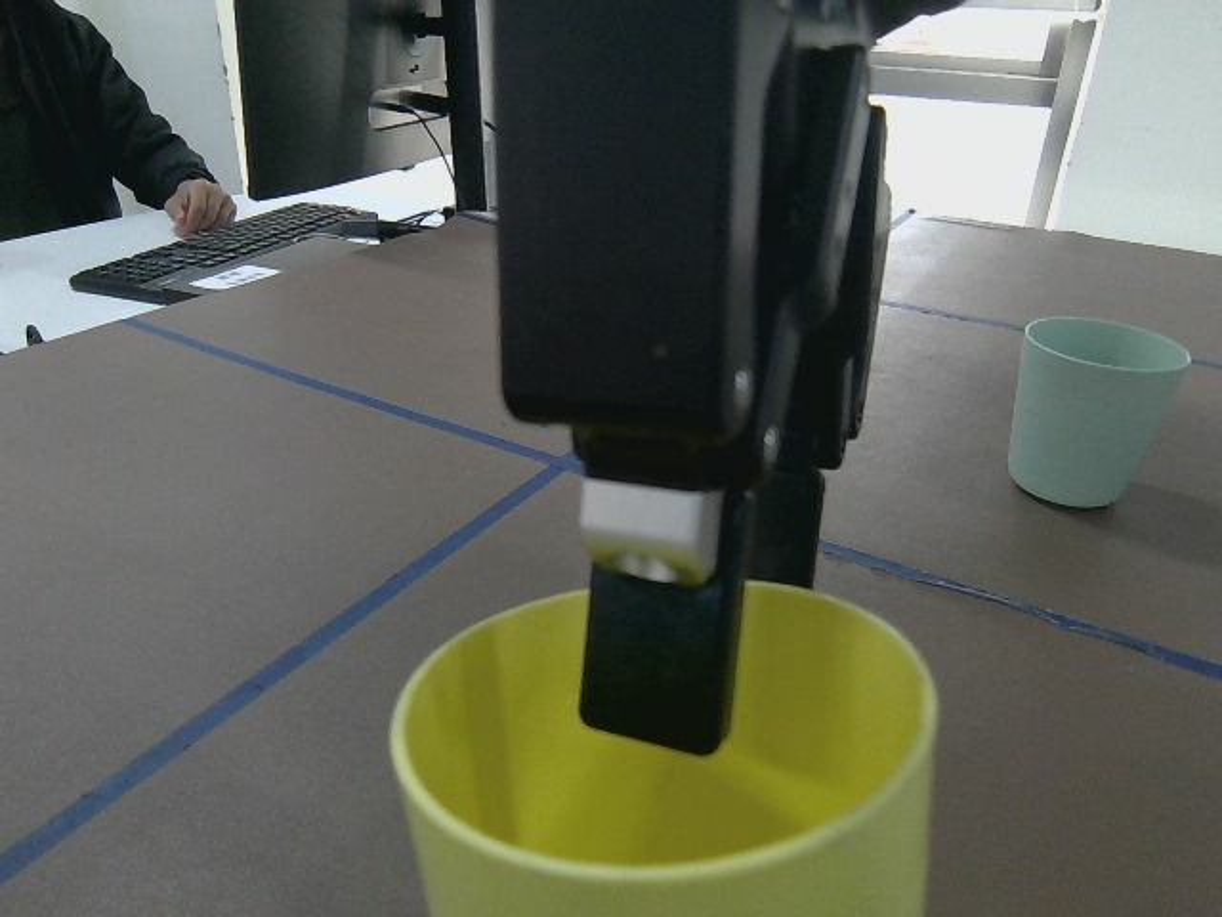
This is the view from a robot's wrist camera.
Assuming the yellow cup at (541,816) stays put, should the green cup at (1096,381) be carried down or up in the picture to reach it?
Down
In which horizontal direction must the green cup at (1096,381) be translated to be centred in the frame?
Left
Does the keyboard at (134,281) need to be pushed right or left to be horizontally centred in the photo?
Right
Toward the yellow cup at (541,816): must the keyboard at (134,281) shift left or right in the frame?
Right
Seen from the camera, does the keyboard at (134,281) have to move closer or farther to get over to the yellow cup at (541,816)?
Closer
If the robot picked up the green cup at (1096,381) and set it down at the yellow cup at (541,816), would the object move farther from the camera or closer to the camera?
Closer
